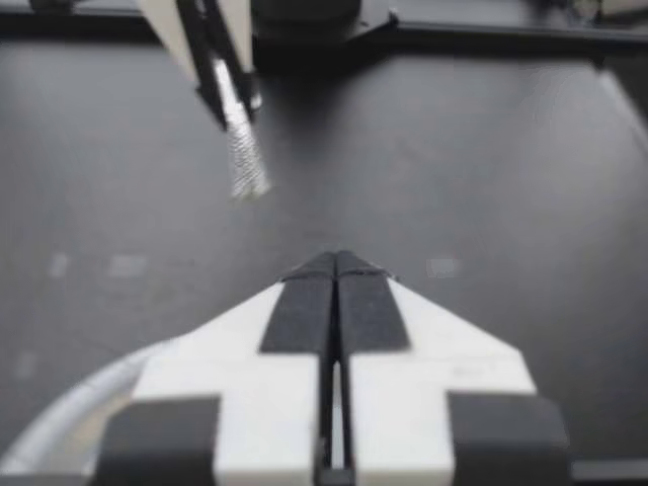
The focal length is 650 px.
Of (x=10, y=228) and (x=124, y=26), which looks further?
(x=124, y=26)

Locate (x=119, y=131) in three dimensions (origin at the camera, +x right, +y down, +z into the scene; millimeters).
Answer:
(-171, -83, 494)

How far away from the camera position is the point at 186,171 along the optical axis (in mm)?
468

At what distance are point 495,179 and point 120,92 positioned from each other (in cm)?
31.0

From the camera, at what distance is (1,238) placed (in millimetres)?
405

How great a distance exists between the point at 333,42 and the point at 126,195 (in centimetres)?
25.2

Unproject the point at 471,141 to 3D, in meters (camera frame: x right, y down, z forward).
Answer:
(0.103, -0.080, 0.525)

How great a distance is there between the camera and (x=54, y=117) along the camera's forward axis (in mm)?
498

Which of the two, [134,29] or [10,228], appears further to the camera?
[134,29]

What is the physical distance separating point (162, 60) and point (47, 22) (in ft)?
0.383

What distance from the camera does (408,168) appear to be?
19.36 inches

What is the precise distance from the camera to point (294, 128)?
1.690 feet

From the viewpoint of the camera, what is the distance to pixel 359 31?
1.965 feet

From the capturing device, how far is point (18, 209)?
42.5 centimetres

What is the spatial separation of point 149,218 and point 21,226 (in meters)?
0.079

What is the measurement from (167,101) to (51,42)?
0.469ft

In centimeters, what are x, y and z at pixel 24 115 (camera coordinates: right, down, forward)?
(-24.5, -9.5, 49.6)

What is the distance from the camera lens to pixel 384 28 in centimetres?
61.4

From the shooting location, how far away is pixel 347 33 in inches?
23.46

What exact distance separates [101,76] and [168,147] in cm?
11.6
